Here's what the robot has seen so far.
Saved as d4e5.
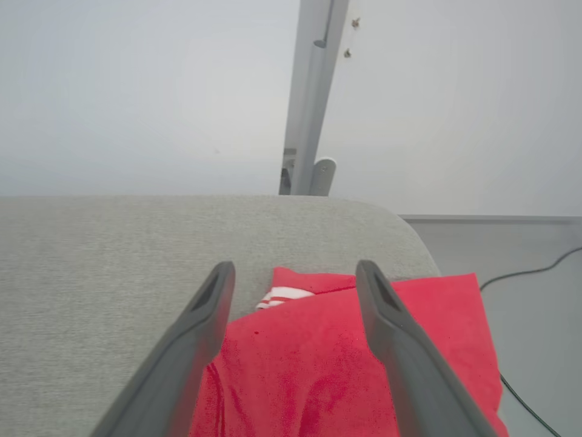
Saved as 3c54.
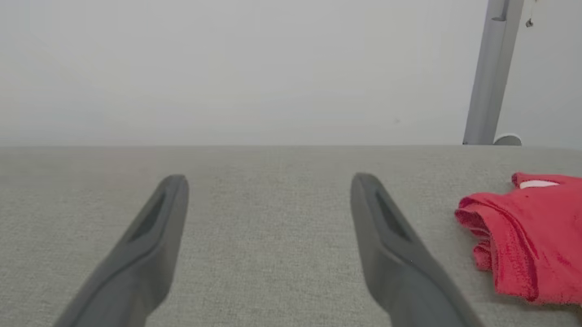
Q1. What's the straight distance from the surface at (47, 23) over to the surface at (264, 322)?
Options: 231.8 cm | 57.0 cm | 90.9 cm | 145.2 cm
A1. 57.0 cm

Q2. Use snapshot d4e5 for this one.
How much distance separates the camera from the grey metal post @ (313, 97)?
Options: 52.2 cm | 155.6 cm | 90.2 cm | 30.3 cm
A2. 52.2 cm

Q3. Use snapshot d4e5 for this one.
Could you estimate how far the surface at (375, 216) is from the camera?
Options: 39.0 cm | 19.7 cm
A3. 39.0 cm

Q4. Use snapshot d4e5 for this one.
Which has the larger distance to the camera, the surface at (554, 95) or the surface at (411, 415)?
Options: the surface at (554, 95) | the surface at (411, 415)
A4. the surface at (554, 95)

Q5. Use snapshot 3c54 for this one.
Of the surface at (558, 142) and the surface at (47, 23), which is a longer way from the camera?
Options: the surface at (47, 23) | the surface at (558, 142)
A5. the surface at (558, 142)

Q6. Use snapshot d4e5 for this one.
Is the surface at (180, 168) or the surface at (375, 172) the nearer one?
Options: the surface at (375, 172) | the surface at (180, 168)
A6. the surface at (180, 168)

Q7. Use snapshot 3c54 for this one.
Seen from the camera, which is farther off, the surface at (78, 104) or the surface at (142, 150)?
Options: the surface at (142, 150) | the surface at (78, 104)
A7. the surface at (78, 104)

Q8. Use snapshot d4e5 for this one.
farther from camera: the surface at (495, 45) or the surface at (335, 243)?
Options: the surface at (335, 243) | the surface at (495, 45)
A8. the surface at (495, 45)

